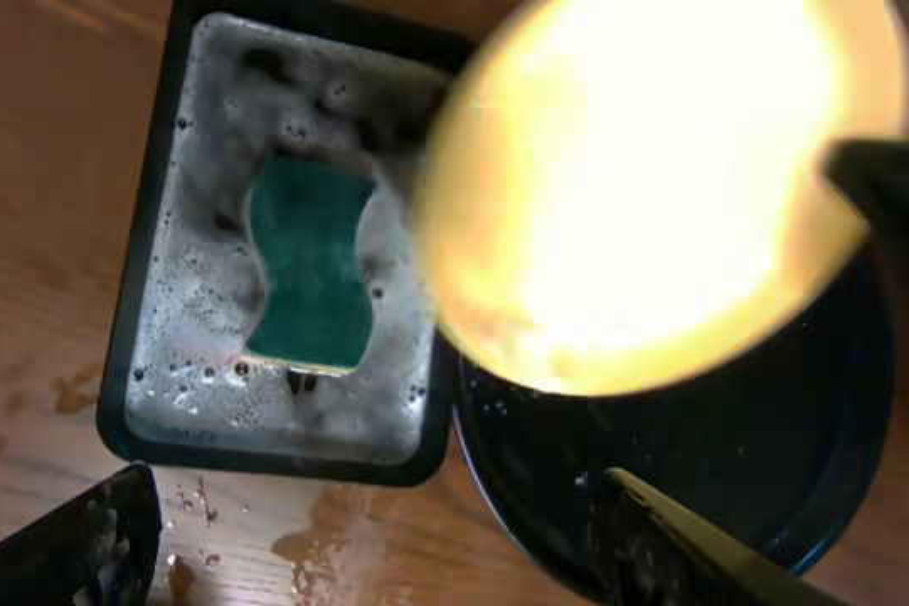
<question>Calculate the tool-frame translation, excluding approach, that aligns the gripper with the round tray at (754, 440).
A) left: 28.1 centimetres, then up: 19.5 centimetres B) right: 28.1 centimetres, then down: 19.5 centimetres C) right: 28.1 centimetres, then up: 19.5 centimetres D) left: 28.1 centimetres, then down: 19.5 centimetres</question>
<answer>B) right: 28.1 centimetres, then down: 19.5 centimetres</answer>
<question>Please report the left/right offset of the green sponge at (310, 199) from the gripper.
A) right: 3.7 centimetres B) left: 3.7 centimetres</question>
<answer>B) left: 3.7 centimetres</answer>
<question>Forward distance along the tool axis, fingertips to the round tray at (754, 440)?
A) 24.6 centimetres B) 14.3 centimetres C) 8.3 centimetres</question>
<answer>A) 24.6 centimetres</answer>
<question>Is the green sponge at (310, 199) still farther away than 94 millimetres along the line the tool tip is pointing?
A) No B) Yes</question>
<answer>B) Yes</answer>
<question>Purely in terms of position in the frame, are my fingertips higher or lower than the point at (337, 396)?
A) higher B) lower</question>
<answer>B) lower</answer>
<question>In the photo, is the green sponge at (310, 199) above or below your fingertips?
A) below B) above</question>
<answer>B) above</answer>
